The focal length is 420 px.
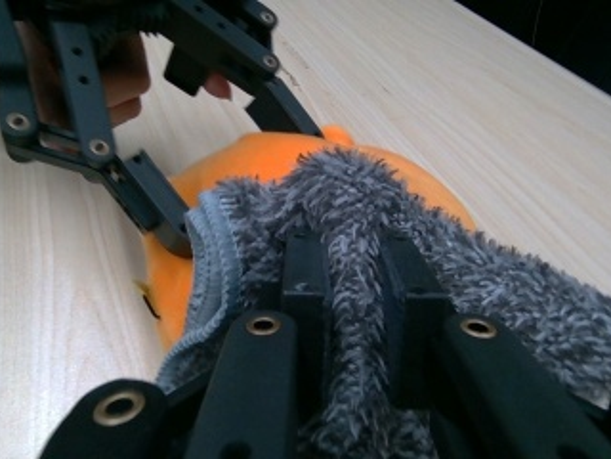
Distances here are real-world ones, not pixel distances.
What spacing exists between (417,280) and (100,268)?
0.619ft

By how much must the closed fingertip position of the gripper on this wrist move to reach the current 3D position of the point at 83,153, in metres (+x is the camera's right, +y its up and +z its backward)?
(-0.080, 0.031, -0.020)

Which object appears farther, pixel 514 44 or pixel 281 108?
pixel 514 44

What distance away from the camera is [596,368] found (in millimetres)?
87

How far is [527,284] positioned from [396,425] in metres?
0.042

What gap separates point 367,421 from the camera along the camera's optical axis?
7.4 centimetres

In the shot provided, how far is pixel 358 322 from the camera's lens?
3.14 inches

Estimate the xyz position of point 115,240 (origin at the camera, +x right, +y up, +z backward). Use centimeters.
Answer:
(-10.4, -0.6, -22.8)

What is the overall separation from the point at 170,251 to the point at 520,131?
34.9 cm

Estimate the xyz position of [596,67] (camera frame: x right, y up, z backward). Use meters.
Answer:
(0.957, 0.531, -1.355)

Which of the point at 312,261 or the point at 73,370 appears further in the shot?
the point at 73,370

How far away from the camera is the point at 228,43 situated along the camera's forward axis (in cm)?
16.6

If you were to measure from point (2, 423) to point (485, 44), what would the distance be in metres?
0.567

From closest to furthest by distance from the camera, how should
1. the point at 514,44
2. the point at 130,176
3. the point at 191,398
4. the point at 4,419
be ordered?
the point at 191,398
the point at 130,176
the point at 4,419
the point at 514,44

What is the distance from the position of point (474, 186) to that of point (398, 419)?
0.259 meters

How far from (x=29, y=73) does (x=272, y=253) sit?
4.73 inches

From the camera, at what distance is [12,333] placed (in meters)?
0.184

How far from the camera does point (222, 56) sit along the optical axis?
0.567ft

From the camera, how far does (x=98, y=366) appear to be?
18.0cm

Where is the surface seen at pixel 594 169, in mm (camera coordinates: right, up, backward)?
(241, 50, -344)

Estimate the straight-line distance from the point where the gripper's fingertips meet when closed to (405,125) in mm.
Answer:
268

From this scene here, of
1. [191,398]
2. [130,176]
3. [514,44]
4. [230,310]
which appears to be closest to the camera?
[191,398]

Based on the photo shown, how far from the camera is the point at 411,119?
1.178 feet

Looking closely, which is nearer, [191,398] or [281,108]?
[191,398]

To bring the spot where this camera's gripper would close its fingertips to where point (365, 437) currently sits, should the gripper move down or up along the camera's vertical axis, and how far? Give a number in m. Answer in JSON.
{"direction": "down", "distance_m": 0.030}

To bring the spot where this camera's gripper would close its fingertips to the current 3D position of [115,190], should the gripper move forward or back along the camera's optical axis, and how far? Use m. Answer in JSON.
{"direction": "forward", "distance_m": 0.029}

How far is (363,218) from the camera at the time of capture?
0.095m
